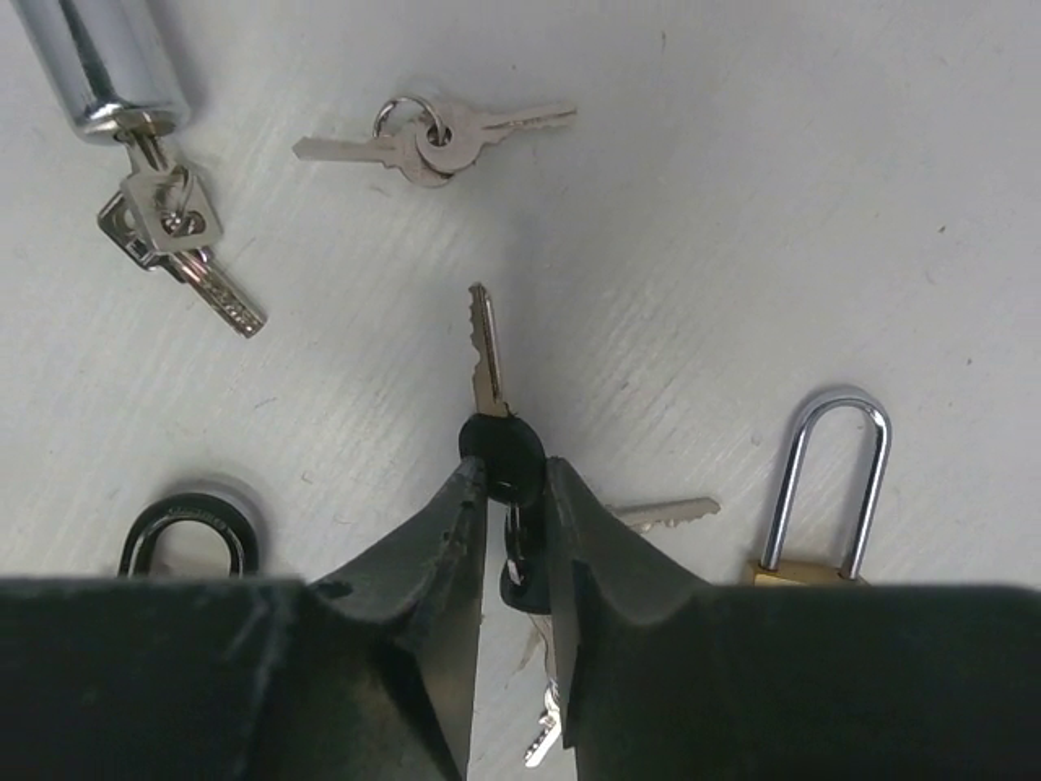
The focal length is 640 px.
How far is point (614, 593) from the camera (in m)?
0.071
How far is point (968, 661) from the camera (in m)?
0.032
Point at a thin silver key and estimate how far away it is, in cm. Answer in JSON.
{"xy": [490, 397], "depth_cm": 15.0}
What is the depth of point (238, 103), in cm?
13.3
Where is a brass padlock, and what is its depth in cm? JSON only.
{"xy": [768, 570], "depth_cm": 16.0}
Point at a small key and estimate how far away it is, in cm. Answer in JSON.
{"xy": [472, 129], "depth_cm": 13.3}
